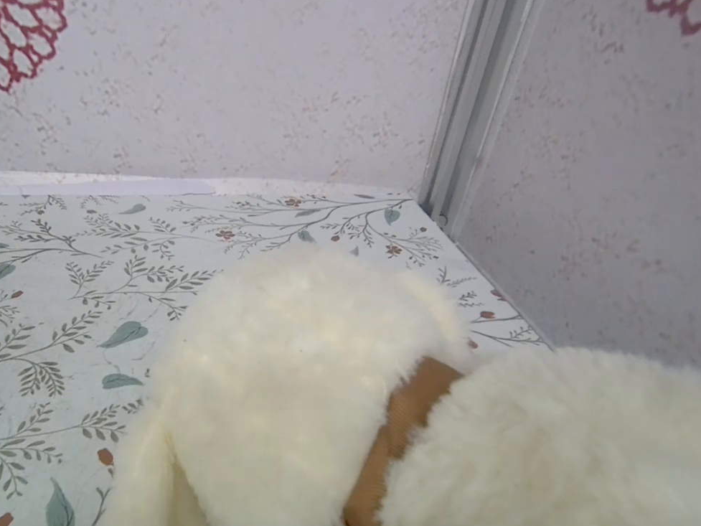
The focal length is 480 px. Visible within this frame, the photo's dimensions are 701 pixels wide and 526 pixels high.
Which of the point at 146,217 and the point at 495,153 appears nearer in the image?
the point at 146,217

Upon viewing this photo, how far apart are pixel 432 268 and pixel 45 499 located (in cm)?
32.0

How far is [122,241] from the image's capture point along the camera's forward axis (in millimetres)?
369

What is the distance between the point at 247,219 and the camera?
438mm

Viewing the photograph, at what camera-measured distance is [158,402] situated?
0.544ft

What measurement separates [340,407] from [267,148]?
40.1 cm

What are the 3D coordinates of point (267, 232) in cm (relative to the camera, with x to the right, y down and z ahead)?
(-7.5, -2.5, 42.4)

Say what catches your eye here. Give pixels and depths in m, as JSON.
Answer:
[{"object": "white plush dog", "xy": [625, 478], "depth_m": 0.125}]

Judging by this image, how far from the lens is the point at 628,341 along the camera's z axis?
15.44 inches

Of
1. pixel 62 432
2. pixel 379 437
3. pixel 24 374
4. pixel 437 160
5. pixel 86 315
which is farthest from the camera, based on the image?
pixel 437 160

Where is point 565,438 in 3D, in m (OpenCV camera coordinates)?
(0.051, 0.041, 0.134)

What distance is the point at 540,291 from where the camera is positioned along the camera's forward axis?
469 mm

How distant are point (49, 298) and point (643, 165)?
16.23 inches

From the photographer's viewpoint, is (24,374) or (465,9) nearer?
(24,374)

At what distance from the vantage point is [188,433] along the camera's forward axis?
155 millimetres

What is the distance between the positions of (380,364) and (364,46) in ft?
1.330

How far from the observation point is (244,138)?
493 millimetres

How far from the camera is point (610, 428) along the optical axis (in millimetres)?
139
